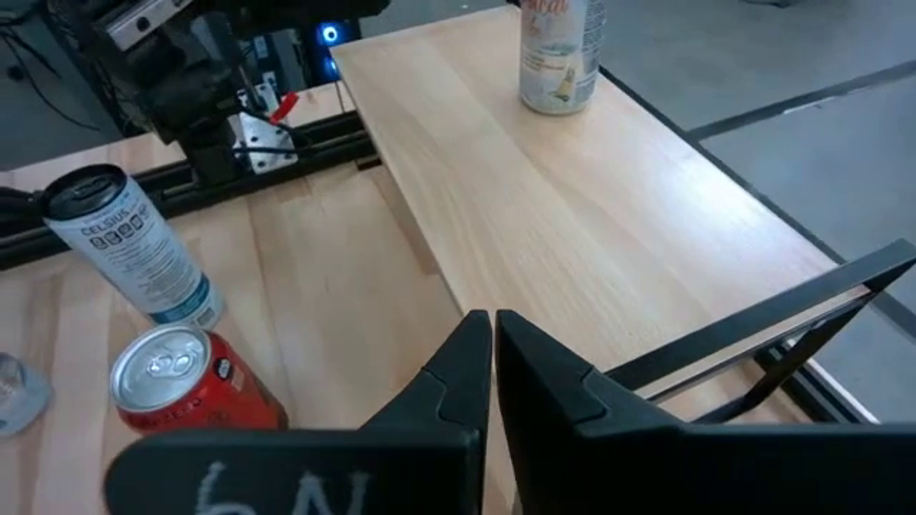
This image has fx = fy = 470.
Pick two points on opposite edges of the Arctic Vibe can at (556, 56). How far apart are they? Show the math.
Physical size ≈ 5.3 cm
Edge pixels: (521, 56), (599, 57)
Apparent size = √((599 − 521)² + (57 − 56)²) = 78 px
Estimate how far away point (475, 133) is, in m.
0.338
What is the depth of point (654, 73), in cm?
218.9
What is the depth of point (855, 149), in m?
1.774
